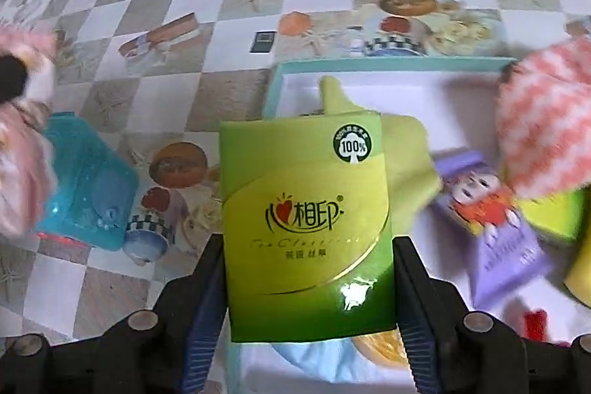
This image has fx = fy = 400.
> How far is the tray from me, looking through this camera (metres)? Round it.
Around 0.29 meters.
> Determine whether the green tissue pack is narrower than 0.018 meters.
no
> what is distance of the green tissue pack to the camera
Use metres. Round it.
Around 0.10 meters.
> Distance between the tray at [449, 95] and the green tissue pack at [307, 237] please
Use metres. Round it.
~0.22 meters
